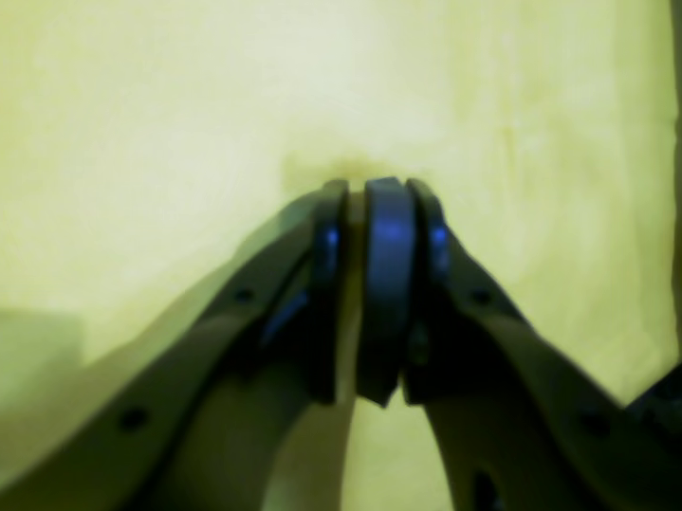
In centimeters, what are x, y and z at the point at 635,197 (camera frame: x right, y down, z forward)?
(9.8, -1.9, 16.5)

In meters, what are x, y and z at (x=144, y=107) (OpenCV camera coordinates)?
(-0.037, -0.028, 0.099)

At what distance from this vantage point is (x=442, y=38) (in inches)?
4.82

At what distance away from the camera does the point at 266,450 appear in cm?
8.8

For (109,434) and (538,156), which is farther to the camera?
(538,156)

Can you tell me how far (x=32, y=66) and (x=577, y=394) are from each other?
100mm

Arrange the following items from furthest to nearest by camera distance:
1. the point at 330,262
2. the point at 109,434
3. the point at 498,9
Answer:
the point at 498,9 > the point at 330,262 > the point at 109,434

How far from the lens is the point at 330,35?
0.111m

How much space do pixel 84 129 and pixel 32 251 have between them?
24 mm

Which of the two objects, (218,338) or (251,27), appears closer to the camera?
(218,338)

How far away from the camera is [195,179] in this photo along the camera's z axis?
0.347 ft

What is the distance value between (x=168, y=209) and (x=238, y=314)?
3.4 cm

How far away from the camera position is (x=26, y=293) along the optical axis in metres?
0.098

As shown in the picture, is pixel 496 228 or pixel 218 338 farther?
pixel 496 228

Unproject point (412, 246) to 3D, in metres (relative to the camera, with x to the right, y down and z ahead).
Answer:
(0.013, -0.002, 0.092)

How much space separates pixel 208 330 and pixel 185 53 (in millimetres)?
55

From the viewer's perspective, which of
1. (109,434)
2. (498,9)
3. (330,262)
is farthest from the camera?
(498,9)

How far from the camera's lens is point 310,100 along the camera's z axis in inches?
4.42

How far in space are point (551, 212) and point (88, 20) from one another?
0.411 feet

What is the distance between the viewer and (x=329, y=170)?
118 millimetres

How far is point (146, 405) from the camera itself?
65mm

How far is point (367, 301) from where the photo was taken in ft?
0.307

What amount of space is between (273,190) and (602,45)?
0.108 m
